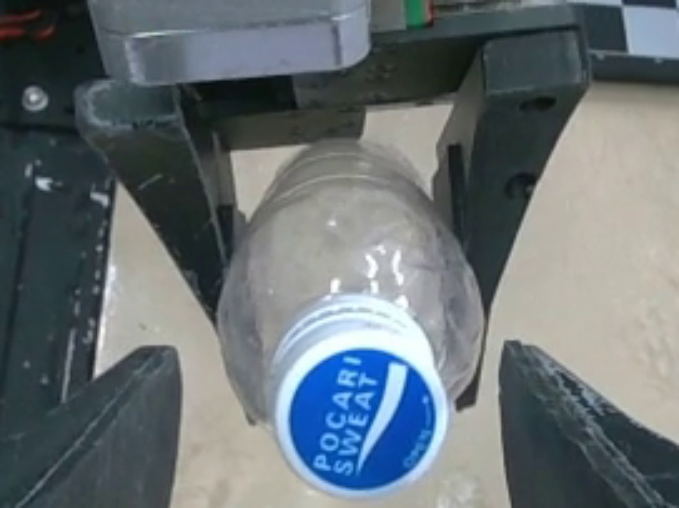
1. Need the farther of the point at <23, 103> and the point at <221, 13> from the camera.
A: the point at <23, 103>
B: the point at <221, 13>
A
2. So how far away from us is the point at <189, 309> in this picture?
A: 51 cm
B: 26 cm
A
3. Work out which of the point at <201, 51> and the point at <156, 103> is closer to the camera.
A: the point at <201, 51>
B: the point at <156, 103>
A
4. Tell me the distance from the viewpoint to the point at <542, 3>.
A: 9 cm
B: 20 cm
B
5. Please report the distance between the lens and the point at <452, 306>.
A: 31 cm
B: 22 cm
C: 44 cm
B
